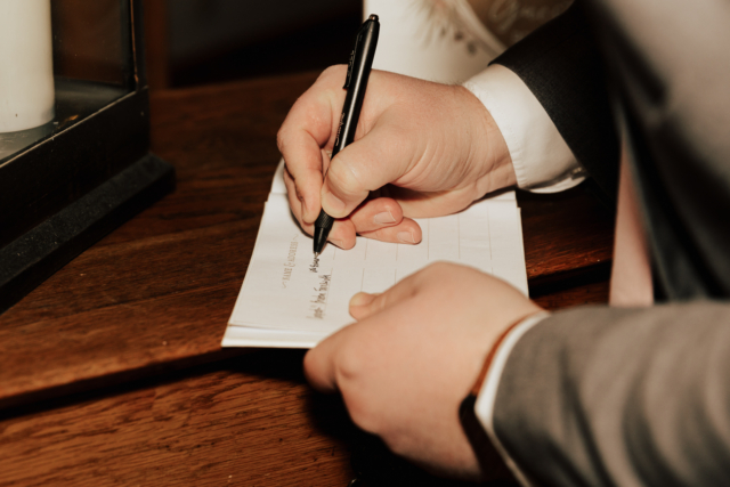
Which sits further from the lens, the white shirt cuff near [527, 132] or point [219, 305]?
The white shirt cuff near [527, 132].
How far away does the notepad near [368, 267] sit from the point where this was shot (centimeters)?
Roughly 36.2 cm.
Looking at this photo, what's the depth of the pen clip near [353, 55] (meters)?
Roughly 0.387 m.
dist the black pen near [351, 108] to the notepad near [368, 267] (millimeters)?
Roughly 81 mm.
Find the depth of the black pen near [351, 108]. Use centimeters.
Roughly 38.2 cm.
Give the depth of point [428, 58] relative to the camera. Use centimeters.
Roughly 52.0 cm.
